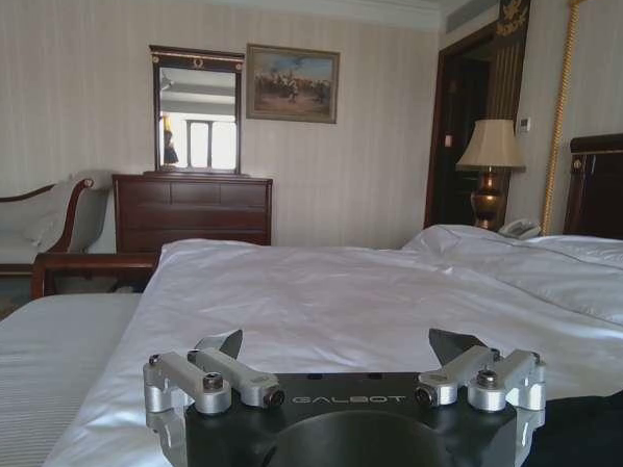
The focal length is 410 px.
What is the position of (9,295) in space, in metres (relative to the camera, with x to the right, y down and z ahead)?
(-2.005, 0.416, 2.715)

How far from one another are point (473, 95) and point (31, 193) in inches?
148.19

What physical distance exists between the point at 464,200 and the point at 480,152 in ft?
4.22

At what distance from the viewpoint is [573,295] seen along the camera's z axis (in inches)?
41.73

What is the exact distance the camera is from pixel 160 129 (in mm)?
3361

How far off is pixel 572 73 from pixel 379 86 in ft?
5.60

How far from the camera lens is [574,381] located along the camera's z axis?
2.289ft

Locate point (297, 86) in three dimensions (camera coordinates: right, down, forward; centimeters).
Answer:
(-12.0, -126.8, 358.6)

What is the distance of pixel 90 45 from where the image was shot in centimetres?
322.4

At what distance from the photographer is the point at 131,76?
3.32 metres

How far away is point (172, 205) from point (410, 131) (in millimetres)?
2251

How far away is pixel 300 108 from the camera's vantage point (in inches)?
142.62

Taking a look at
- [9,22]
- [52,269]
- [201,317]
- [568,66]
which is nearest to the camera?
[201,317]

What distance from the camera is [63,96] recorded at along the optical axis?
10.608 feet

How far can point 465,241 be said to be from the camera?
164.1 centimetres

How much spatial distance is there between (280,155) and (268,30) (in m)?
1.03

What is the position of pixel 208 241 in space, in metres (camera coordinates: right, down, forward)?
(-0.421, 0.036, 1.693)

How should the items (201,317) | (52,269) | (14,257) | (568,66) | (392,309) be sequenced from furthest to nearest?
(14,257), (568,66), (52,269), (392,309), (201,317)

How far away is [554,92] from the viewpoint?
8.074 ft

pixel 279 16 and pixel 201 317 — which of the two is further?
pixel 279 16

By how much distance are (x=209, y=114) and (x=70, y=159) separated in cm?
116.7

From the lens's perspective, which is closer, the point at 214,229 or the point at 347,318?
the point at 347,318

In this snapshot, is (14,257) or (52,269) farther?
(14,257)
